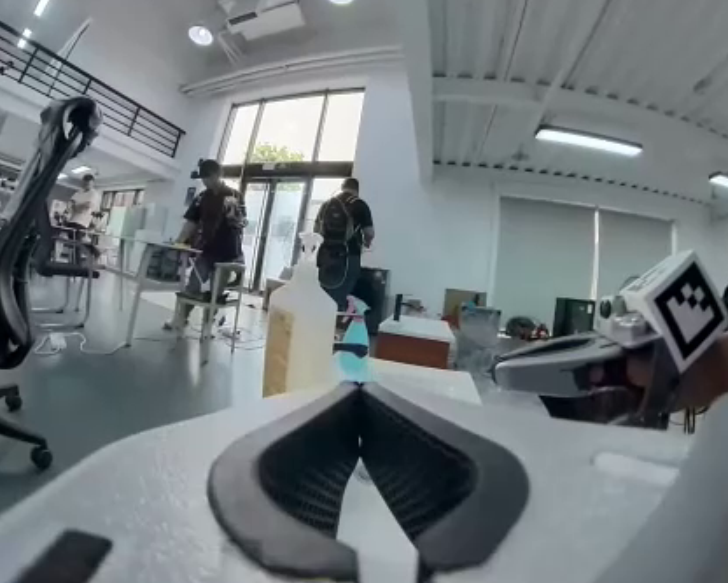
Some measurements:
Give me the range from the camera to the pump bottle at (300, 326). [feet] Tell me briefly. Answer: Estimated at 1.1 feet.
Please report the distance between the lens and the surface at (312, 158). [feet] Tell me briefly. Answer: About 15.4 feet from the camera.
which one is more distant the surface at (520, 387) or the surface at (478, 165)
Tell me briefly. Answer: The surface at (478, 165) sits farther back.
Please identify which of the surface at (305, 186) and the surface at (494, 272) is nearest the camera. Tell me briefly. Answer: Closer: the surface at (494, 272)
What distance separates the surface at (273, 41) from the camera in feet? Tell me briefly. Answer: Estimated at 13.2 feet.
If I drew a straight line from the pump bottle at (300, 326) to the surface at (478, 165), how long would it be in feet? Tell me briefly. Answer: Approximately 14.5 feet.
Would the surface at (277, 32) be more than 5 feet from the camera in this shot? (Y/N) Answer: Y
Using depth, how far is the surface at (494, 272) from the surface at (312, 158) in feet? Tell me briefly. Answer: 12.8 feet or so.
